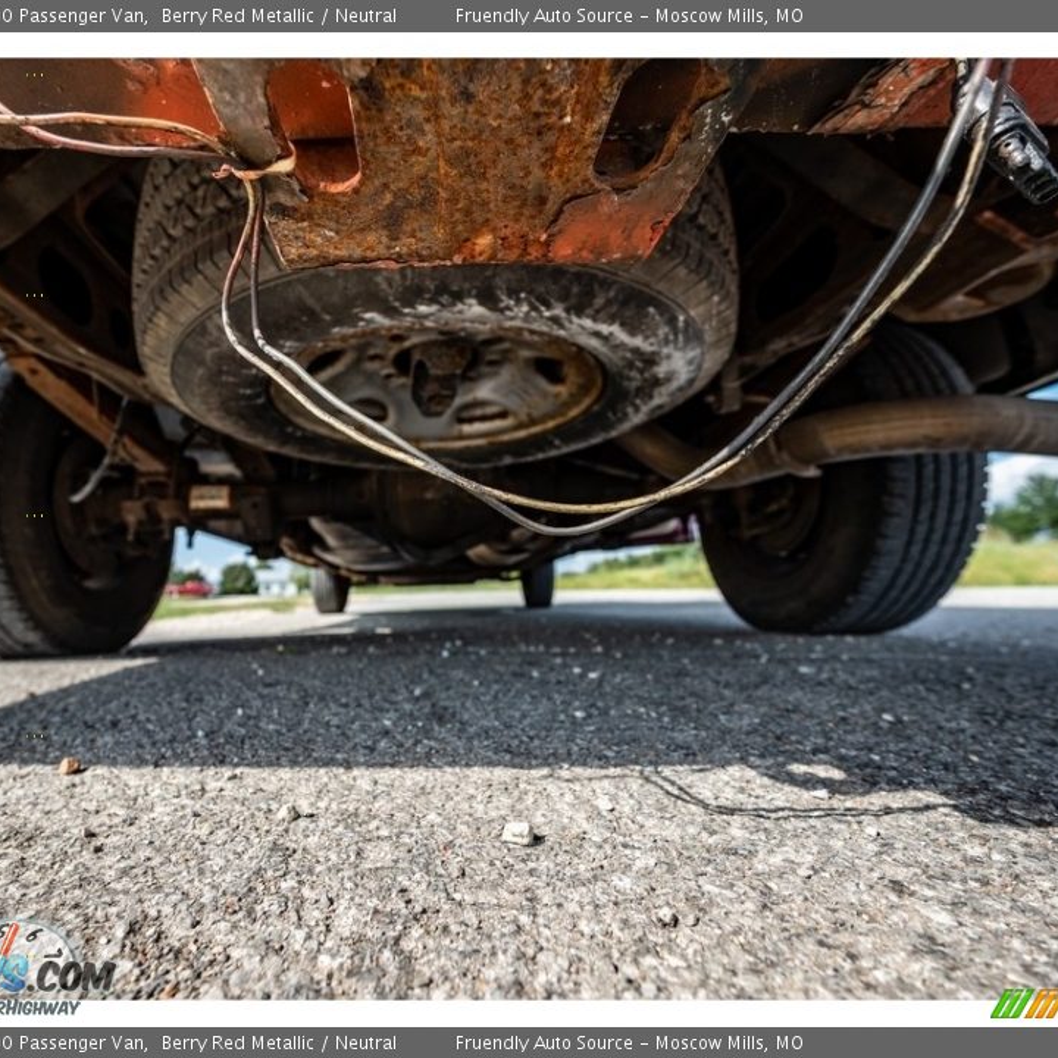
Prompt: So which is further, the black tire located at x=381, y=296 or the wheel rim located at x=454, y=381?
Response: The wheel rim is the more distant one.

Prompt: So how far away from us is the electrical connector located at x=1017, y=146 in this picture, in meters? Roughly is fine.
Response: It's 0.49 m away.

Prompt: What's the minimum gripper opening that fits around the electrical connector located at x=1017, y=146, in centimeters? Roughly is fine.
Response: 4 cm

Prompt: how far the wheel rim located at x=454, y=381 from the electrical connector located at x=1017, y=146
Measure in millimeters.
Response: About 616 mm apart.

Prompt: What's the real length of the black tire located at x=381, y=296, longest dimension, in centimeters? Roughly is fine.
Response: It's about 67 cm long.

